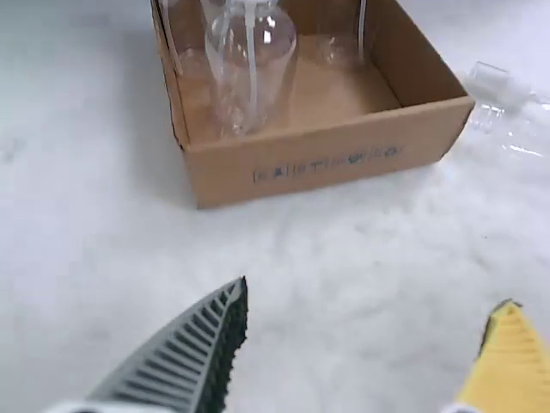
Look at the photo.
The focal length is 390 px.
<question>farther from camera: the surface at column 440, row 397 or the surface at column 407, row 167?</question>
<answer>The surface at column 407, row 167, it's more distant.</answer>
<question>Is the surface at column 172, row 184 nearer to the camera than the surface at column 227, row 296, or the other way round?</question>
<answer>The surface at column 227, row 296 is closer to the camera.</answer>
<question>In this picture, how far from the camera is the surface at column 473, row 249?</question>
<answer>0.248m.</answer>
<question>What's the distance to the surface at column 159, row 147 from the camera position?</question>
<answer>The depth is 0.275m.</answer>
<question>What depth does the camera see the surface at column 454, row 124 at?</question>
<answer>0.251m or so.</answer>
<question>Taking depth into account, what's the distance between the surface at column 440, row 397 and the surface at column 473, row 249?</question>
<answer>About 0.094m apart.</answer>
